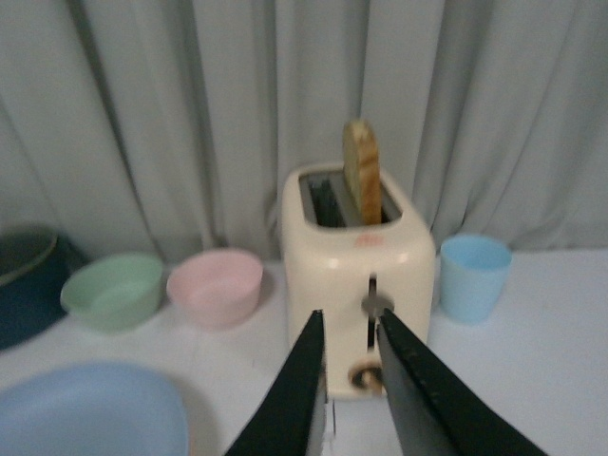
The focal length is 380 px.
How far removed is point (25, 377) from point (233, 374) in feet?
0.757

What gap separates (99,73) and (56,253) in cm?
22.7

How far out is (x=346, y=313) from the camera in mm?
301

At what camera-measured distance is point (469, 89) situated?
422 millimetres

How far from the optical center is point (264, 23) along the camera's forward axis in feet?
1.291

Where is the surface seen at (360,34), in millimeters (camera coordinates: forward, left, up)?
(407, -61, 215)

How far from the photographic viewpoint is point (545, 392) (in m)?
0.361

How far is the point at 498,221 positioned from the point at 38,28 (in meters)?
0.590

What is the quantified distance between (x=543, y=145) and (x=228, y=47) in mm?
391

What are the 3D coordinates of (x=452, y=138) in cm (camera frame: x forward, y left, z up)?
(46.2, -18.2, 11.6)

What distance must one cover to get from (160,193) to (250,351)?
23.9cm

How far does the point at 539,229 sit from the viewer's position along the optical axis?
540 mm

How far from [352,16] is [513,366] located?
15.85 inches

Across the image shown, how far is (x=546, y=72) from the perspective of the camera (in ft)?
1.318

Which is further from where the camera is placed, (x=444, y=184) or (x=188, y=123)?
(x=444, y=184)

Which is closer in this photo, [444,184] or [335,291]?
[335,291]

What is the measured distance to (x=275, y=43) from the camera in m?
0.405

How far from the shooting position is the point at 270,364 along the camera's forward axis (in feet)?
1.335

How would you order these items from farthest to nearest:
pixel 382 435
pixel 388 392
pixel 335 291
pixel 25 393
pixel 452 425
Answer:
pixel 25 393 → pixel 382 435 → pixel 335 291 → pixel 388 392 → pixel 452 425

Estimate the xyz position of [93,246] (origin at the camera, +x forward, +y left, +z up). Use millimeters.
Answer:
(537, 301, -20)

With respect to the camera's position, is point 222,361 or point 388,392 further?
point 222,361

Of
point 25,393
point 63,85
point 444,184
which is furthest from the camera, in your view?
point 444,184

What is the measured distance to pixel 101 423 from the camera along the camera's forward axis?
34.7 cm
